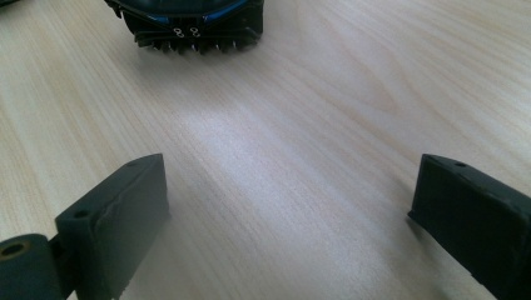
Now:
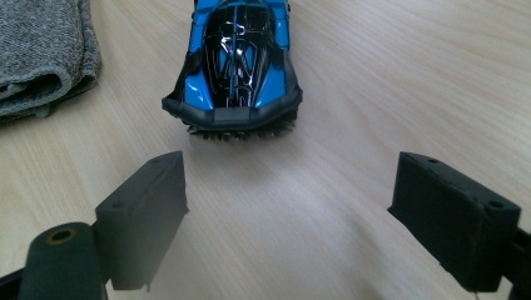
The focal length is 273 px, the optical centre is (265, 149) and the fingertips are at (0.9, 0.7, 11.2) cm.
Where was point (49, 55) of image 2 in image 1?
out of view
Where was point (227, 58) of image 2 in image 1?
out of view
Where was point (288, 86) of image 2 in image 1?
out of view
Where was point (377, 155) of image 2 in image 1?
[353, 72]
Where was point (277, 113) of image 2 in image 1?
[236, 1]
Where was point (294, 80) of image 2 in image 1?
out of view
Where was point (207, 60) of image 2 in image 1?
out of view
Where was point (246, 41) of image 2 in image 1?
out of view
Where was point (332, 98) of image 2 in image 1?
[304, 15]
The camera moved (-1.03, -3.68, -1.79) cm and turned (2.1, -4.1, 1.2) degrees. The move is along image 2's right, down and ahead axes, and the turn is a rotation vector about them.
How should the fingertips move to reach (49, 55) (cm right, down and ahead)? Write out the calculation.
In image 1: out of view, so can't triangulate
Depth ≈ 17.6 cm
Right of the camera = (x - centre x) · depth / focal length = (49 - 265) · 17.6 / 273 = -13.9 cm
Down from the camera = (y - centre y) · depth / focal length = (55 - 149) · 17.6 / 273 = -6.1 cm
From the fingertips = (right, down, depth) - fingertips = (-13.9, -6.1, 17.6) - (0.9, 0.7, 11.2) = (-14.8, -6.8, 6.4) cm
Is that point where the fingertips would close? no
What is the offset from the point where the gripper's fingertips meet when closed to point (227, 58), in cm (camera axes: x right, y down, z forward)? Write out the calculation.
In image 1: out of view, so can't triangulate
Depth ≈ 14.9 cm
Right of the camera = (x - centre x) · depth / focal length = (227 - 265) · 14.9 / 273 = -2.1 cm
Down from the camera = (y - centre y) · depth / focal length = (58 - 149) · 14.9 / 273 = -5.0 cm
From the fingertips = (right, down, depth) - fingertips = (-2.1, -5.0, 14.9) - (0.9, 0.7, 11.2) = (-3.0, -5.7, 3.7) cm
Is that point where the fingertips would close? no
